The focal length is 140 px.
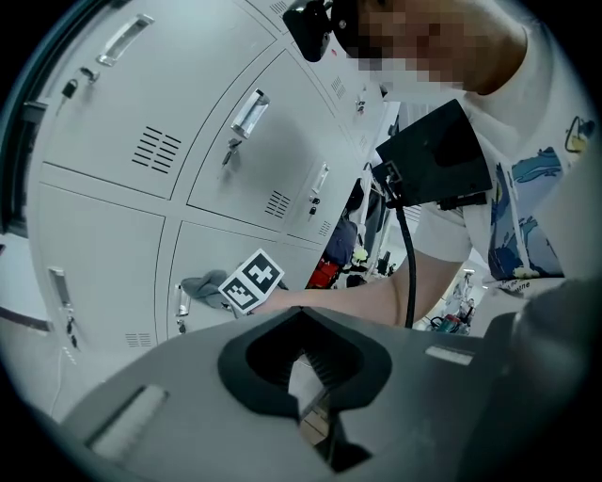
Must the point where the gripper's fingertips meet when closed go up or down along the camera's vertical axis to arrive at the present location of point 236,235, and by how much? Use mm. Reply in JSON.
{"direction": "up", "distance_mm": 65}

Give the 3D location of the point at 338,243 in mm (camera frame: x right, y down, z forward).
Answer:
(264, 19, 995)

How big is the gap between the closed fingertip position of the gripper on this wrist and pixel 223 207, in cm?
26.5

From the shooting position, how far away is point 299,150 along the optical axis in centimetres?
34.2

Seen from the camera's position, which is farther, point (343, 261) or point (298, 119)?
point (343, 261)

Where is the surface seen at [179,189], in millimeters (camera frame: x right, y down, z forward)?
(-215, -90, 197)

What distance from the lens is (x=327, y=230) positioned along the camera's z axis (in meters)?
0.620

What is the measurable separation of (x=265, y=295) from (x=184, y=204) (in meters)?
0.219

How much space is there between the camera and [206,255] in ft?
0.926

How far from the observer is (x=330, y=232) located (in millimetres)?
651

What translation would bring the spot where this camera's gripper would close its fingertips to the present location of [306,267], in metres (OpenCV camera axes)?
(0.014, 0.067, 0.507)

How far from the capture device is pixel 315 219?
52.3cm

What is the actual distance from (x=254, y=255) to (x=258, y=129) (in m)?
0.259

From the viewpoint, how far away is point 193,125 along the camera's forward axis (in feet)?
0.538

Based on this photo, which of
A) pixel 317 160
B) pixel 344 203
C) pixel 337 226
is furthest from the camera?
pixel 337 226

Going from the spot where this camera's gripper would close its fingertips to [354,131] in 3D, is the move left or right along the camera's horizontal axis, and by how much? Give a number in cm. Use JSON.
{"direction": "right", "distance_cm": 20.4}

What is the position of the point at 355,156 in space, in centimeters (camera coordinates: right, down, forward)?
(23.5, -36.8, 54.7)

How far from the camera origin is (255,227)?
0.349m

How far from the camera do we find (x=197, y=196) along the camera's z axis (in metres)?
0.225

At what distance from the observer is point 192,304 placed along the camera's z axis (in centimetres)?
29.0

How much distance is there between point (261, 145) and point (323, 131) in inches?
8.57

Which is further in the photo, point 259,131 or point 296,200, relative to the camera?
point 296,200

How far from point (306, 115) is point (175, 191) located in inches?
14.00

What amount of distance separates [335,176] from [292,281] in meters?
0.456

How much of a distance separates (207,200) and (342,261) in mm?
951

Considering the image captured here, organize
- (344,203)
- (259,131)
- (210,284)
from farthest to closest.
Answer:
(344,203), (210,284), (259,131)
